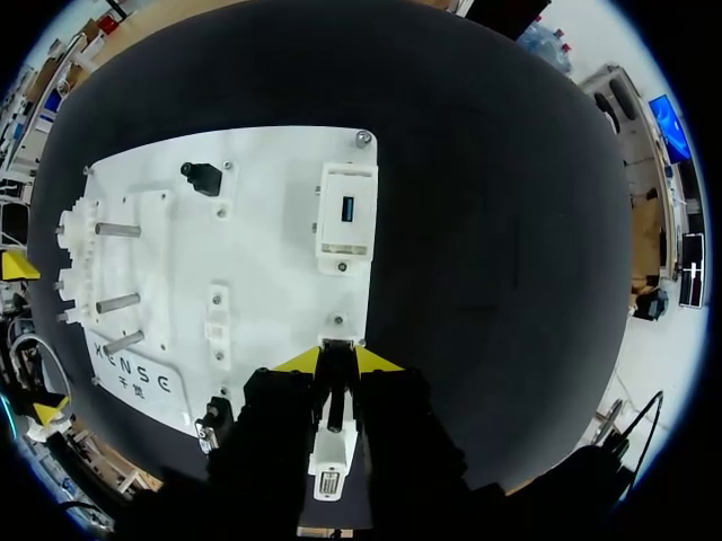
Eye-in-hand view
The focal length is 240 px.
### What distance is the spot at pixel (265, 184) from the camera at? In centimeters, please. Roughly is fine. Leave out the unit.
13

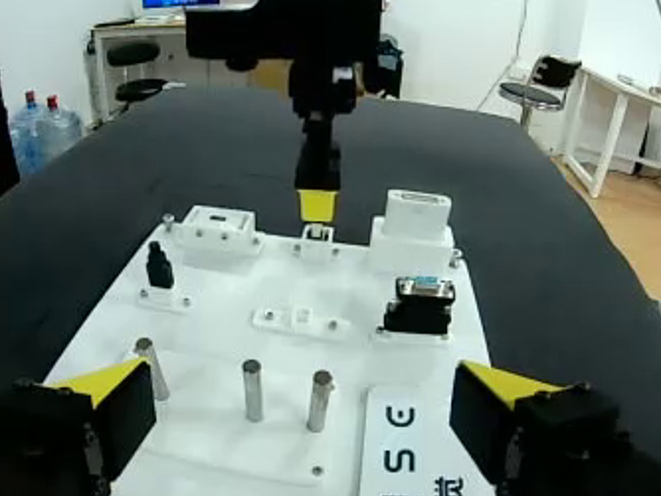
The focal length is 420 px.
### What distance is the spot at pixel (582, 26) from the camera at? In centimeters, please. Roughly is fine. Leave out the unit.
210

